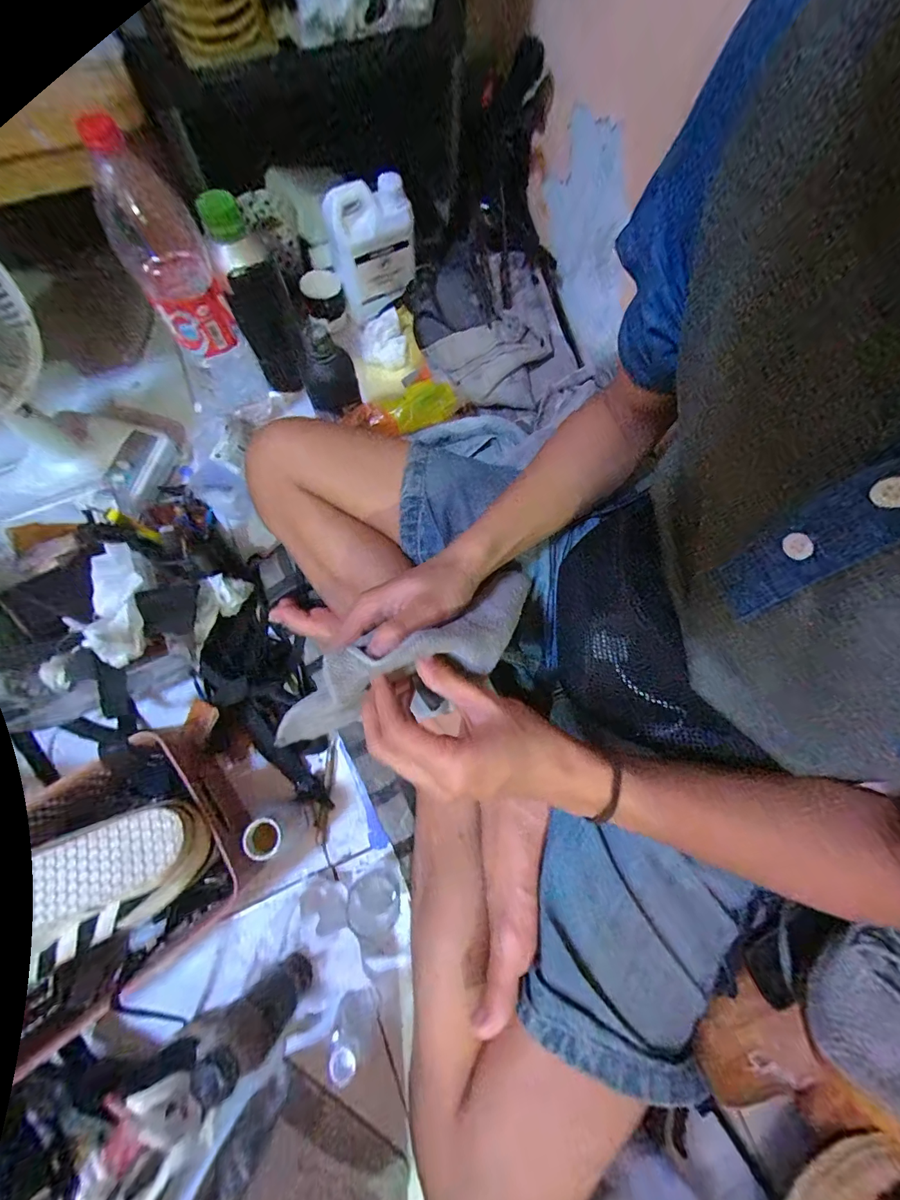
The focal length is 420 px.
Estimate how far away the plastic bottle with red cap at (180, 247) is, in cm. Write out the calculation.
Opposite edges: (92, 112), (241, 410)
Physical size: about 40.0 cm
Apparent size = sqrt((241 - 92)^2 + (410 - 112)^2) = 333 px
Depth = focal length * physical size / apparent size = 420 * 40.0 / 333 = 50.5 cm
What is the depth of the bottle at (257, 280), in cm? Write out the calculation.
Opposite edges: (211, 189), (299, 391)
Physical size: about 30.3 cm
Apparent size = sqrt((299 - 211)^2 + (391 - 189)^2) = 220 px
Depth = focal length * physical size / apparent size = 420 * 30.3 / 220 = 57.8 cm
